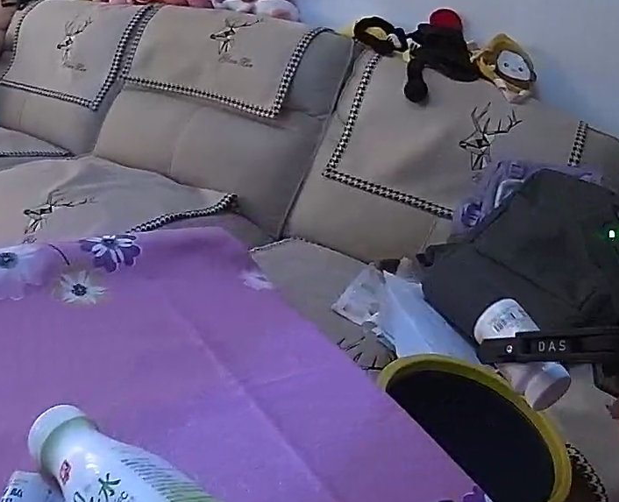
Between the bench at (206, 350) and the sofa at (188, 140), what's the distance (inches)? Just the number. 48.0
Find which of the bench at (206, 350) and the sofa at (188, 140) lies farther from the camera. sofa
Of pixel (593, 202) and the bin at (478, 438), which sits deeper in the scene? pixel (593, 202)
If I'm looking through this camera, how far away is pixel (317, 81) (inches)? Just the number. 57.6
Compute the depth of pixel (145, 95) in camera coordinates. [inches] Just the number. 64.1
